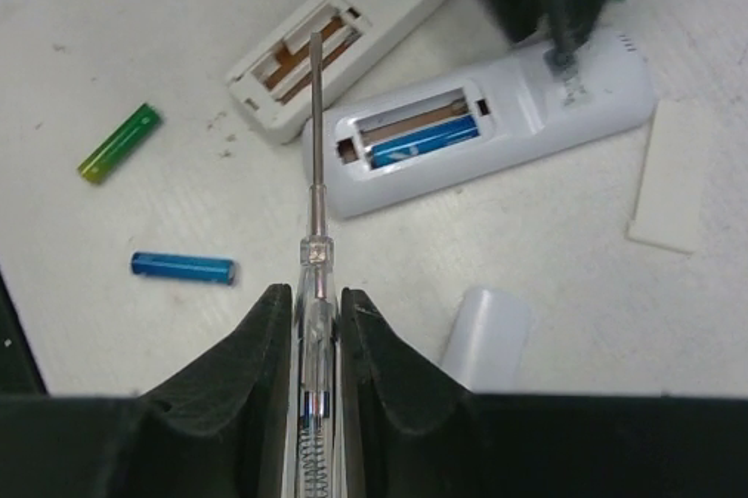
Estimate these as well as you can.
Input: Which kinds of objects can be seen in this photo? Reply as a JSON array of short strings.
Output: ["screwdriver", "remote controls", "batteries", "battery covers", "black gripper fingers"]
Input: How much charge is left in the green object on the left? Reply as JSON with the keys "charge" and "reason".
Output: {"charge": null, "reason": "A photo can't show how much charge is left in it."}
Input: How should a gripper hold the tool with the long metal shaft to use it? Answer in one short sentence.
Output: Grip it firmly by its clear handle, keeping the metal tip pointing away.
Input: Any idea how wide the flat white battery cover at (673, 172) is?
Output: 2.5 cm
